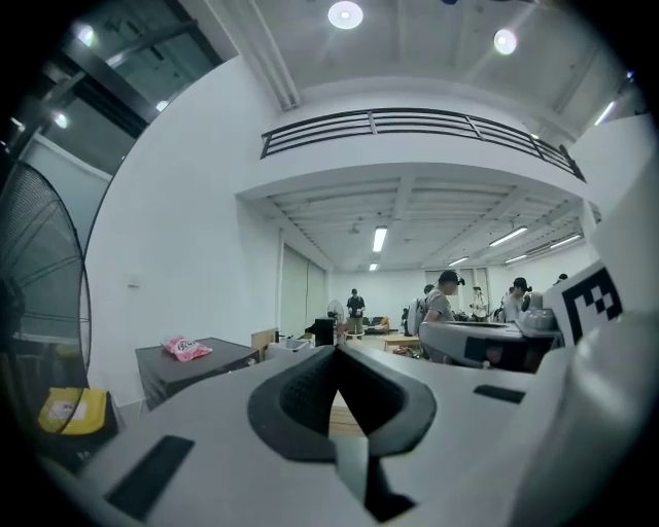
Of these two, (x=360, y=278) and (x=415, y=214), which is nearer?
(x=415, y=214)

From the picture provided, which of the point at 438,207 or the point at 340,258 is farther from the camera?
the point at 340,258

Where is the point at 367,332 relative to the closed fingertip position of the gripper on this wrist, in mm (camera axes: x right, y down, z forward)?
(1305, 2439, 5294)

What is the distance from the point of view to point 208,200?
1218mm

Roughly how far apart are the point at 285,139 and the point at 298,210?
1.126 metres

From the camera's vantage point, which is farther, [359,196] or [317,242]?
[317,242]

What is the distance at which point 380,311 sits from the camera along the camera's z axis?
18.438 feet

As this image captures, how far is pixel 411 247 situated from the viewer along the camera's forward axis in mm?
3980

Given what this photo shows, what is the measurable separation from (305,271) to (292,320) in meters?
1.414

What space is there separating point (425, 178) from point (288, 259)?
2872 mm

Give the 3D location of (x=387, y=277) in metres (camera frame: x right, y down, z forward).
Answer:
(2.164, 0.454, 5.784)

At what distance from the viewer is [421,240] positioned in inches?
136.73

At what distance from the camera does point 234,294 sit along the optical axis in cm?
155.8

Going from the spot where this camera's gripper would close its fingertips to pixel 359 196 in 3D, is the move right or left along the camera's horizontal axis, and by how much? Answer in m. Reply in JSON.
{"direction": "right", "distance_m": 0.401}

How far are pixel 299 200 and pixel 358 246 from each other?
7.451 ft

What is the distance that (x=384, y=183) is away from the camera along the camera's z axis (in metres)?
1.820

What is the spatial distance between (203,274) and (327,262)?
447.3 cm

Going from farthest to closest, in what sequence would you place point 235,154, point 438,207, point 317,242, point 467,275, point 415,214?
point 467,275 → point 317,242 → point 415,214 → point 438,207 → point 235,154

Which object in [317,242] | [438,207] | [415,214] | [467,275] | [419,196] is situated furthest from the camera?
[467,275]

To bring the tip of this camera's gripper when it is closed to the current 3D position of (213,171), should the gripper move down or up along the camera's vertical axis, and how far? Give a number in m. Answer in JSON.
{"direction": "up", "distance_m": 1.024}

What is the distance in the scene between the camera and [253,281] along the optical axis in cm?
190.6

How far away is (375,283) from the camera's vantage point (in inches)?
229.64

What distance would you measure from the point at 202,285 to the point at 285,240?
206.5cm

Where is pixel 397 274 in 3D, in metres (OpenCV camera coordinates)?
(2.567, 0.335, 5.730)

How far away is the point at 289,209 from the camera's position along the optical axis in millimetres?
2467

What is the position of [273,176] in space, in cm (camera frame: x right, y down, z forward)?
(-63.0, -96.9, 149.4)

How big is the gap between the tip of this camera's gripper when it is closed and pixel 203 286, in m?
1.599
